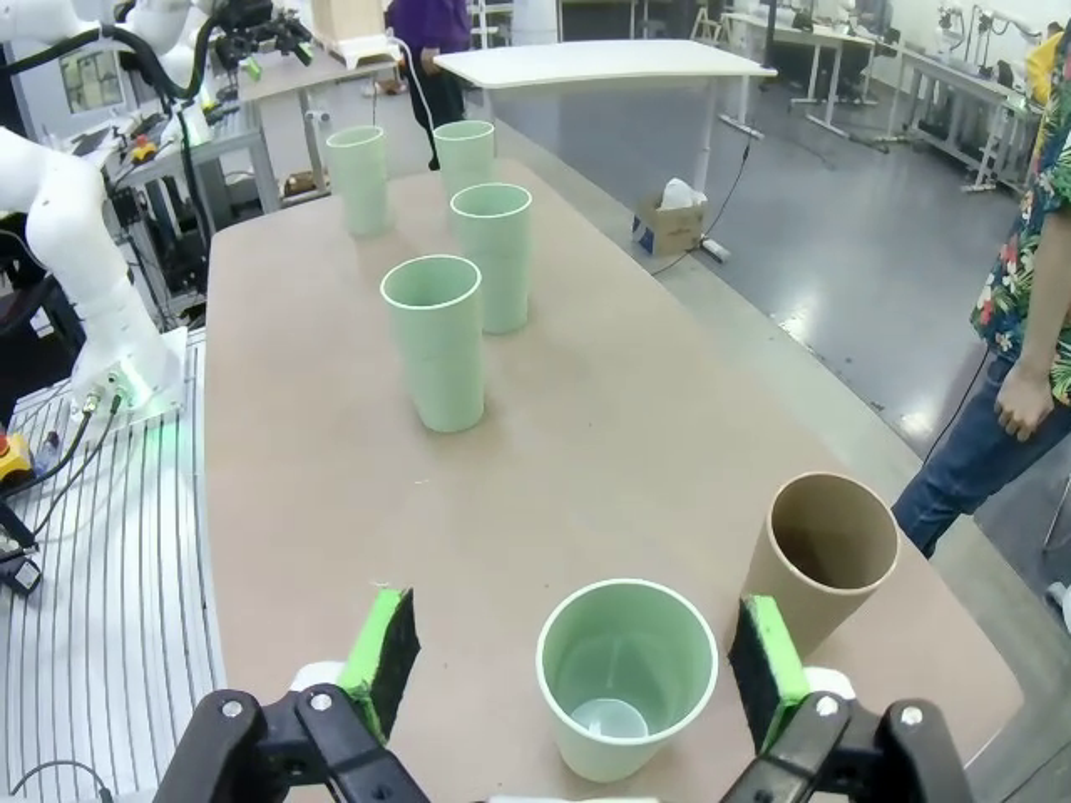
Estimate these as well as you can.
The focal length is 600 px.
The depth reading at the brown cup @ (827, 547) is 14.6 in.
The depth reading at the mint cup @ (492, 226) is 23.7 in.
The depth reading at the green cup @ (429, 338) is 19.9 in.
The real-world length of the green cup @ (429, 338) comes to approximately 6.8 in.
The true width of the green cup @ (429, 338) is 2.9 in.
